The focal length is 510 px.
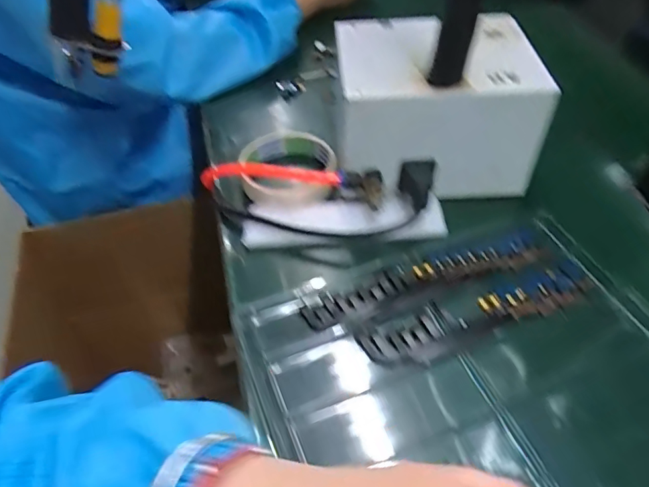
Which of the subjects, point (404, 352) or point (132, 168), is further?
point (132, 168)

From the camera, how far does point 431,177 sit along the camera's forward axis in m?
0.420

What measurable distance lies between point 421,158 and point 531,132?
0.081m

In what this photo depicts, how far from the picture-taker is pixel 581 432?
0.317m

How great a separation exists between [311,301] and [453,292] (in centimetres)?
10.2

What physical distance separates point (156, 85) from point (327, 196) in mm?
243

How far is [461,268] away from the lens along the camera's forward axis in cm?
38.7

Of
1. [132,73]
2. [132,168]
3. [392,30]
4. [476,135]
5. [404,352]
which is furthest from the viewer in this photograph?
[132,168]

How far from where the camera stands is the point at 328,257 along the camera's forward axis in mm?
413

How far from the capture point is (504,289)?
0.373m

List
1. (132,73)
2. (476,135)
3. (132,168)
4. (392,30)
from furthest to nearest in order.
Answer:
(132,168), (132,73), (392,30), (476,135)

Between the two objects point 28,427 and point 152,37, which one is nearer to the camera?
point 28,427

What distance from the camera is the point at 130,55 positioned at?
1.587ft

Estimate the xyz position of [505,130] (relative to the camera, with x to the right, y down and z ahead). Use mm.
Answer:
(135, -84, 389)

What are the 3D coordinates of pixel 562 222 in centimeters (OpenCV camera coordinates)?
(19.3, -1.7, 42.8)

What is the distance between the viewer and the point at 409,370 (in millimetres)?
338

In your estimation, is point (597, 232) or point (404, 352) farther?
point (597, 232)

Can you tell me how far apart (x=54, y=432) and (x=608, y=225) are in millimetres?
413

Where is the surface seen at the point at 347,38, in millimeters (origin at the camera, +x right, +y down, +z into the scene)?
(19, -172, 427)

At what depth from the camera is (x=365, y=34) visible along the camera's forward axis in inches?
17.13

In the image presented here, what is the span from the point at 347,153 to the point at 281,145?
0.091m

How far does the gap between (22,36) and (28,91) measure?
2.96 inches

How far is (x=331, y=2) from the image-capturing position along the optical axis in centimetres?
64.9
